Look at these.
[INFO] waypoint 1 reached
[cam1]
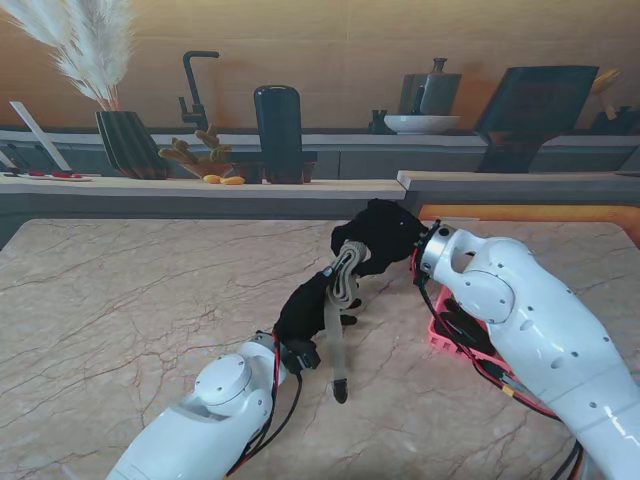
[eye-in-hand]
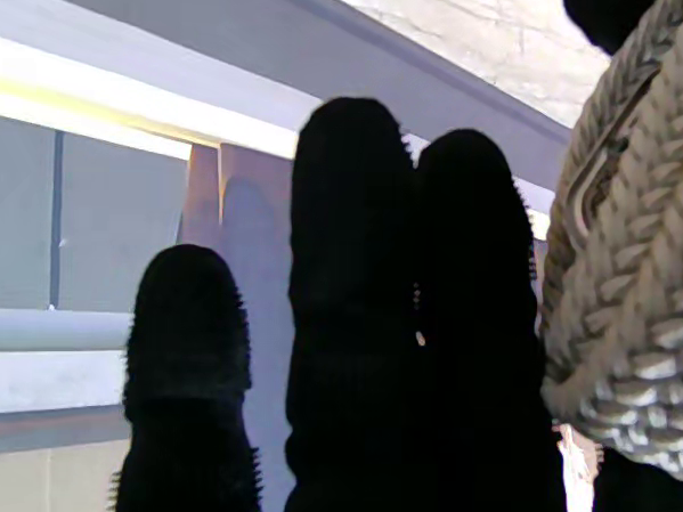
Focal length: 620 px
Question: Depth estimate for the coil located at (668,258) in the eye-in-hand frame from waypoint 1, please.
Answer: 3.2 inches

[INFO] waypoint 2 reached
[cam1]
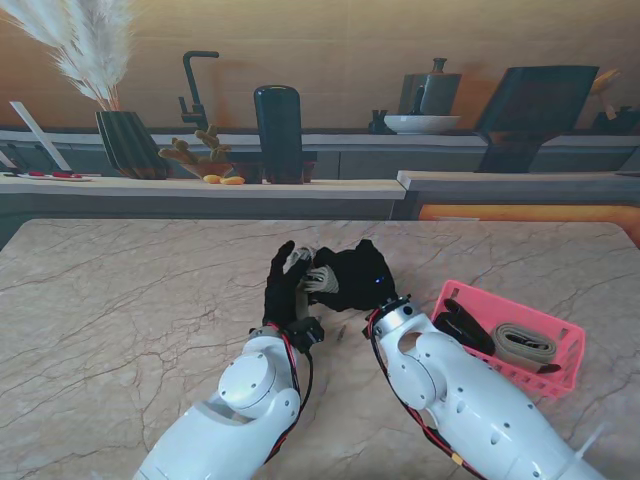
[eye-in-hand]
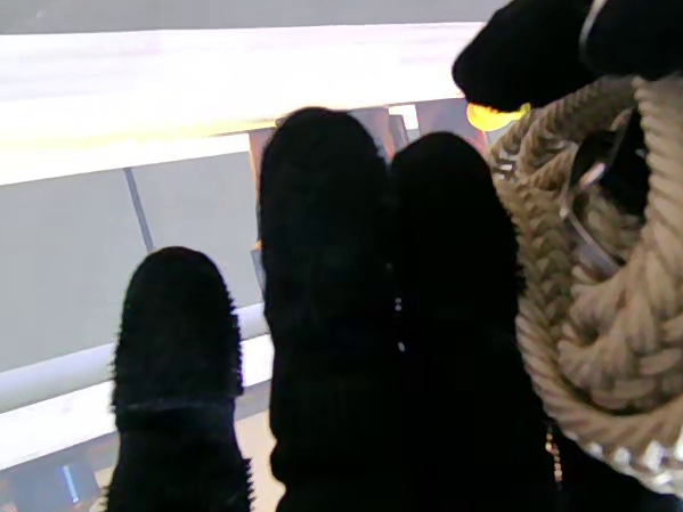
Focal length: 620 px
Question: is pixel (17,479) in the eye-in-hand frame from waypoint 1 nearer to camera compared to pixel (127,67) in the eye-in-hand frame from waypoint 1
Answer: yep

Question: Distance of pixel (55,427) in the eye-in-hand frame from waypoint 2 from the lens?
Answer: 13.4 inches

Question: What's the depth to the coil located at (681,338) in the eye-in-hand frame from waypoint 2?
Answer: 3.0 inches

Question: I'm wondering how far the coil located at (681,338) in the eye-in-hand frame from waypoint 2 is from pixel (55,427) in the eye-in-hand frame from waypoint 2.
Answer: 13.0 inches

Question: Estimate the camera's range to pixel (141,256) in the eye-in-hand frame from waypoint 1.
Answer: 13.6 inches

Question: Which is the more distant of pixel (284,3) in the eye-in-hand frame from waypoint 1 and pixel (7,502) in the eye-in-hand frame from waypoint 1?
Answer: pixel (284,3) in the eye-in-hand frame from waypoint 1

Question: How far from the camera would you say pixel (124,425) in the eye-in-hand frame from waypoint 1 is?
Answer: 12.7 inches

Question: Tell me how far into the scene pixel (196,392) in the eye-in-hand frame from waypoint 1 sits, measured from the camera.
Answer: 4.5 inches

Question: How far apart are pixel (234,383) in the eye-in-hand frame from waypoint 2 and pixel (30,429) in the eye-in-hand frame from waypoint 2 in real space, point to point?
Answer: 10.2 inches

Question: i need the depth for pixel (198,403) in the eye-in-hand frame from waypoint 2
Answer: 4.5 inches

